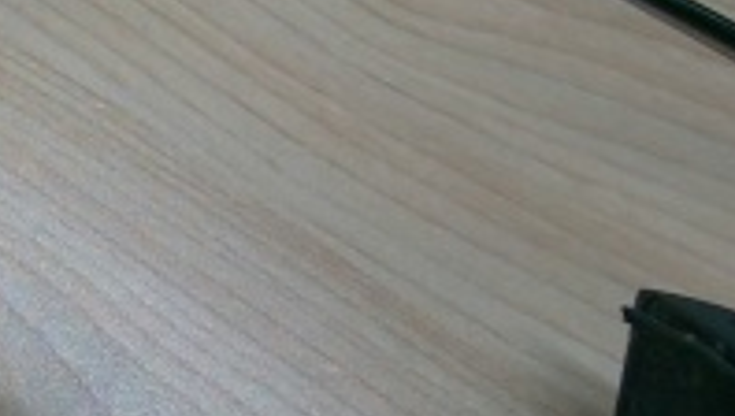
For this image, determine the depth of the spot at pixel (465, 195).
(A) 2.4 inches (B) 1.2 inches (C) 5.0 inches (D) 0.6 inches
C

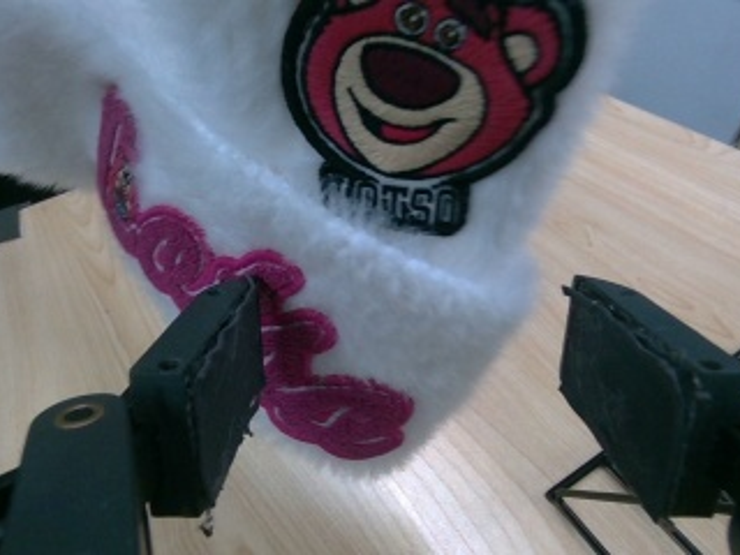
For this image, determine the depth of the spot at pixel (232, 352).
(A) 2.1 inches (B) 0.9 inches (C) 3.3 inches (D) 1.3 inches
C

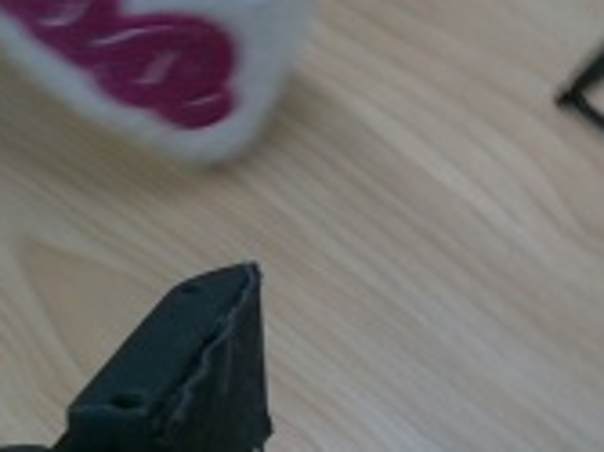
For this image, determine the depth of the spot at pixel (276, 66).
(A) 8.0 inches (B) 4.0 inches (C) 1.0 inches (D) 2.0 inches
A

